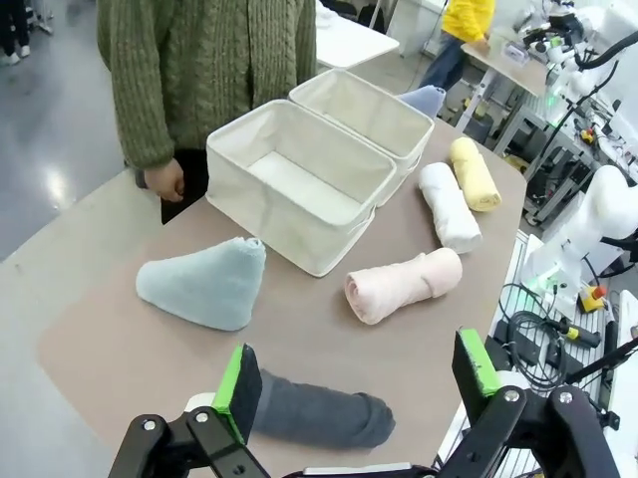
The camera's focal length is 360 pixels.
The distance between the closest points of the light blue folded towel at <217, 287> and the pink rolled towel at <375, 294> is 157 mm.
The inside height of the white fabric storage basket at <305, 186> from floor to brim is 132 mm.
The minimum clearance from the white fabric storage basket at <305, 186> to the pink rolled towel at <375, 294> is 33 mm.
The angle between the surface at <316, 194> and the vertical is 89°.
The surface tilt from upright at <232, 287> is 5°.
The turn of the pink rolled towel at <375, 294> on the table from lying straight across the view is 19°.
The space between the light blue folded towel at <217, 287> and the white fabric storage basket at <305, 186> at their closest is 131 mm.
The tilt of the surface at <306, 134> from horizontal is 89°.
